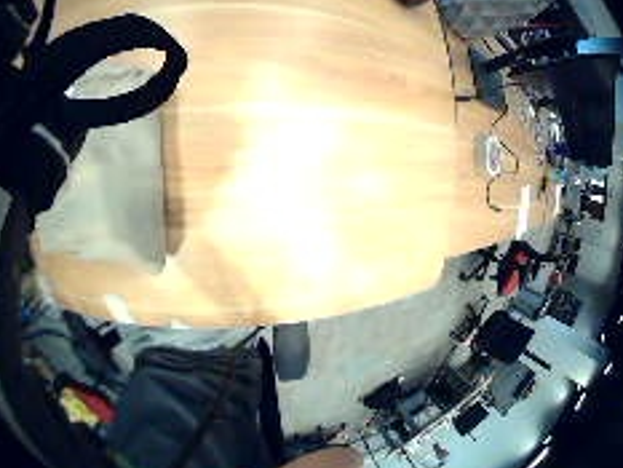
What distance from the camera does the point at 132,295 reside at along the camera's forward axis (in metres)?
0.244

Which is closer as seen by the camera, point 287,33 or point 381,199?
point 287,33

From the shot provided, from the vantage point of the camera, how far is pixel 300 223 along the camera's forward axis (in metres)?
0.294

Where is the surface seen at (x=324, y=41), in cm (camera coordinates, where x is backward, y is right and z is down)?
(-22.3, 3.0, -27.9)

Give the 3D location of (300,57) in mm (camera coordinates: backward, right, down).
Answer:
(-223, -7, -244)

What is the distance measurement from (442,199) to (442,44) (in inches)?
13.45

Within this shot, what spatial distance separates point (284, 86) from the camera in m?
0.230

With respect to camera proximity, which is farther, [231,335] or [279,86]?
[231,335]

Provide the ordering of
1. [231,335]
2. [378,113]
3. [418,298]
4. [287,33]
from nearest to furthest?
[287,33] → [378,113] → [231,335] → [418,298]

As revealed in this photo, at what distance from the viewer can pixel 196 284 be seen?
272 millimetres

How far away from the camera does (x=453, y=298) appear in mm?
1877

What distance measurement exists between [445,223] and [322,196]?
287mm

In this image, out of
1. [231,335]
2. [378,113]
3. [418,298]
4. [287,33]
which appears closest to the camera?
[287,33]

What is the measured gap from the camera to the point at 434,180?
0.358 metres

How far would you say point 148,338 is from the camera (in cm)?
39.3

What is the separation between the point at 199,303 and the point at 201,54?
0.359 meters

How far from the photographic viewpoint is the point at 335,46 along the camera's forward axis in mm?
231

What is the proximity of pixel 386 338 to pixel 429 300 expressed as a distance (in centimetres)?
50.3

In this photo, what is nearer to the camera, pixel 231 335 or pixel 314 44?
pixel 314 44

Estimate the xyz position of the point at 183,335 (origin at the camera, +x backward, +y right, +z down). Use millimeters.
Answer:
(-410, -290, 253)

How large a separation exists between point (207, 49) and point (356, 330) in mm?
1768

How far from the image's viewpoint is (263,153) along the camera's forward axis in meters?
0.250

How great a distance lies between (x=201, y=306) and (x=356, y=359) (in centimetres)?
177.7
